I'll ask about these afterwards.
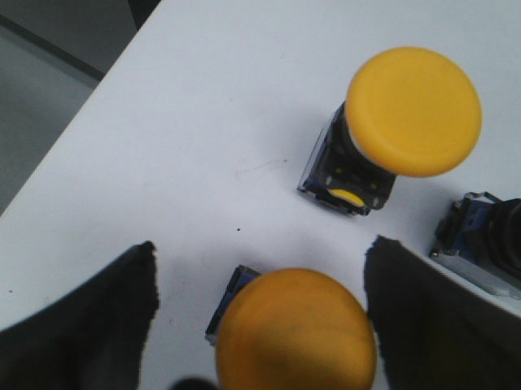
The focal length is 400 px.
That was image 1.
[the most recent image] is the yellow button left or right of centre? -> right
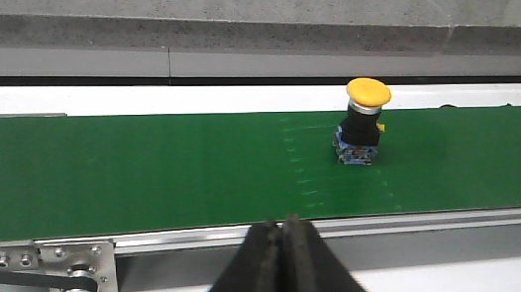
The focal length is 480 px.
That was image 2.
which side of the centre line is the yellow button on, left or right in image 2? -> right
